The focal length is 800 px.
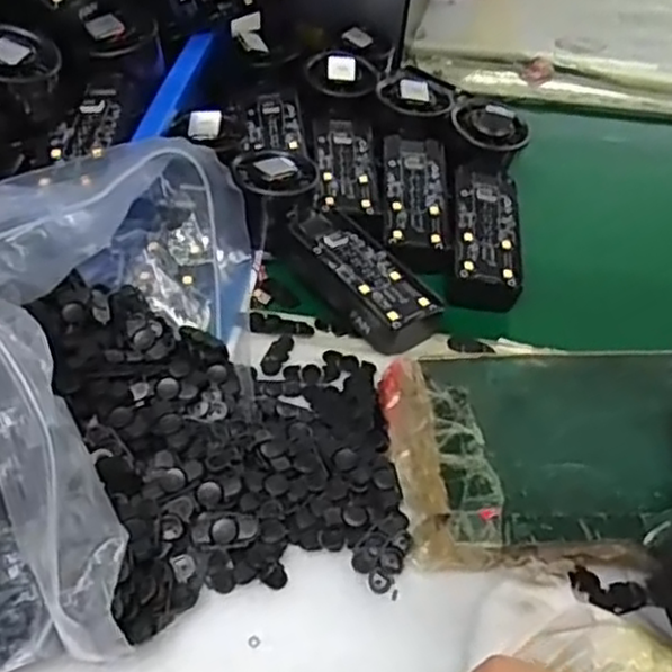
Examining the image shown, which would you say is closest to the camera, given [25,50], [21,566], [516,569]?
[21,566]

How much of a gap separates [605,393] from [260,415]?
0.178 metres

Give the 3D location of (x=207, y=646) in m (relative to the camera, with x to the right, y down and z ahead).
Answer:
(-0.053, 0.128, 0.329)

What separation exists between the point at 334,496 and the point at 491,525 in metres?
0.072

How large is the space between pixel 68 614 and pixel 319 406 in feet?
0.544

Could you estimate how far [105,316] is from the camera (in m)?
0.408

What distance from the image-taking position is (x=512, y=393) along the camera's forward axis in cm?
40.3

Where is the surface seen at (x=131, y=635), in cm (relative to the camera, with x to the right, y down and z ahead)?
(-8.0, 11.7, 31.3)

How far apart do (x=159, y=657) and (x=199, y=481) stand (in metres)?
0.078

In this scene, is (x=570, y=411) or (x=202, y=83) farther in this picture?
(x=202, y=83)

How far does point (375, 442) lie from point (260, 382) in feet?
0.241

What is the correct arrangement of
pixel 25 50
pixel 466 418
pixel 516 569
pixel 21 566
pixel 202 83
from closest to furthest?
pixel 21 566, pixel 516 569, pixel 466 418, pixel 25 50, pixel 202 83

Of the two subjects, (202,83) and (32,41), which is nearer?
(32,41)

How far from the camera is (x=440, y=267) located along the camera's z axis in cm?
50.8

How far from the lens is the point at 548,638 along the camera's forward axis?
30.3 cm

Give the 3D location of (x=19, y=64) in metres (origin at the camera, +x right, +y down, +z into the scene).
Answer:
(-0.181, -0.155, 0.447)

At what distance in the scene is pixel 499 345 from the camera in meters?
0.471

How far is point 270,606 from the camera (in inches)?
13.49

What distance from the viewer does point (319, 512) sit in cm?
36.8

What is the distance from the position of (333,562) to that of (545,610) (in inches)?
3.67

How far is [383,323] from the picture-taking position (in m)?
0.443

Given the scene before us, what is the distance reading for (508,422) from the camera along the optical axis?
391mm

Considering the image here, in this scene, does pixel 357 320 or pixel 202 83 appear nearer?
pixel 357 320
